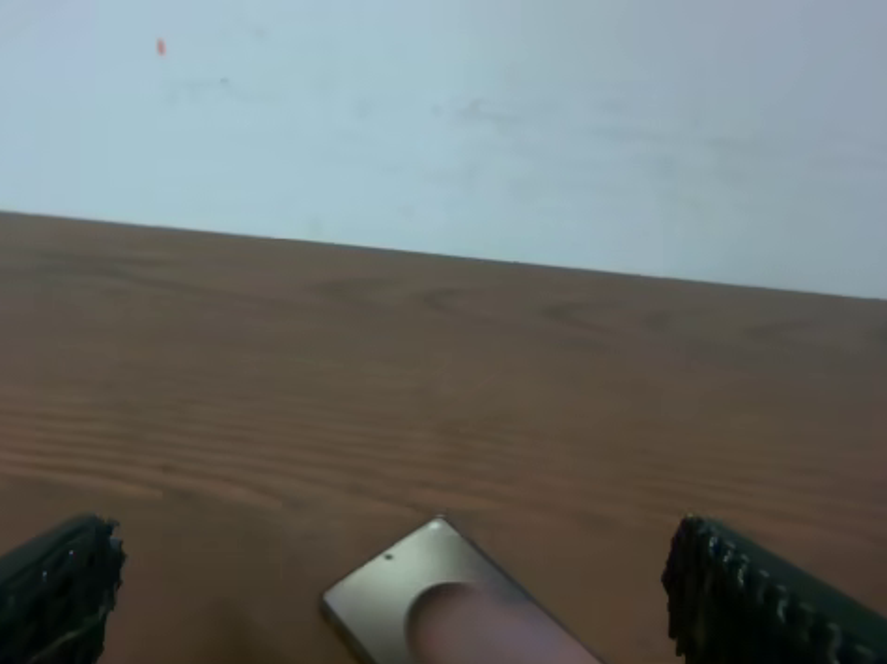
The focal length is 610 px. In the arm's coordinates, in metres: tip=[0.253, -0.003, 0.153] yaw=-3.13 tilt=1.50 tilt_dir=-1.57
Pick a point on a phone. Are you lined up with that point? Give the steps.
Phone: at (428, 612)
Going straight down, the gripper lands: below the image
Offset right in the image ≈ 0.031 m
Offset up in the image ≈ 0.104 m
Image right, in the arm's axes = (cos(yaw), sin(yaw)) = (cos(-3.13), sin(-3.13)) = (-1.000, -0.012)
Image up, in the arm's axes = (-sin(yaw), cos(yaw)) = (0.012, -1.000)
Move = offset right × image right + offset up × image up = 0.031 × (-1.000, -0.012) + 0.104 × (0.012, -1.000) = (-0.030, -0.104) m
Target = tip + move = (0.253, -0.003) + (-0.030, -0.104) = (0.223, -0.107) m
Distance to move = √((-0.030)² + (-0.104)²) = 0.108 m
Lined up (within 0.02 m)? 0.108 ≥ 0.02, so no
